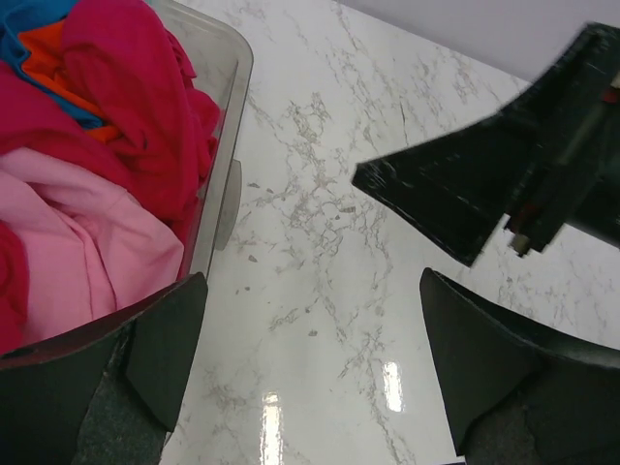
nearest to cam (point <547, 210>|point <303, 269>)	Point <547, 210>.
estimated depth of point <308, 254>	44.7 cm.
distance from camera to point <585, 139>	13.9 cm.
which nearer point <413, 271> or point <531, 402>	Point <531, 402>.
